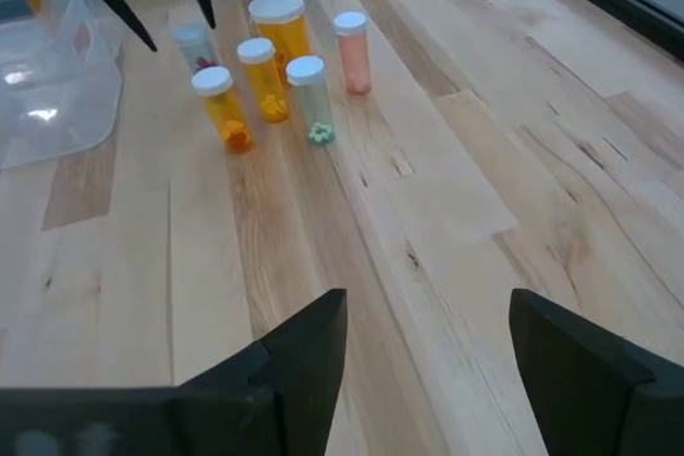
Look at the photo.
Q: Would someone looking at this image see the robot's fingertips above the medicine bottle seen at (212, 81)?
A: no
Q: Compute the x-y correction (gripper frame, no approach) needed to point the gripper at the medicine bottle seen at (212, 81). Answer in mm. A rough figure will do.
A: left 129, up 54
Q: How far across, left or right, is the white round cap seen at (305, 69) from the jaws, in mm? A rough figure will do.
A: left 65
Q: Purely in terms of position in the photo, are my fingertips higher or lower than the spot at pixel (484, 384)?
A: higher
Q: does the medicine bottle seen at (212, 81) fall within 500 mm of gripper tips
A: yes
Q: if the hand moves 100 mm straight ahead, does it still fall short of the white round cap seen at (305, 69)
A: yes
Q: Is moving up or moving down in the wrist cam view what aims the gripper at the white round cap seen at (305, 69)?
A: up
